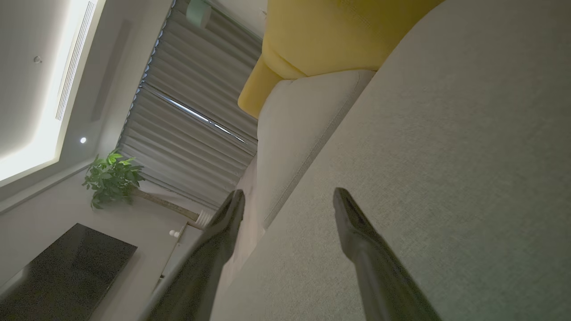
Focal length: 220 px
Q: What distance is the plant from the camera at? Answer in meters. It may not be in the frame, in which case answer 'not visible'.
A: About 2.9 meters
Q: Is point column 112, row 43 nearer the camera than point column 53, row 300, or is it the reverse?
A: Point column 53, row 300
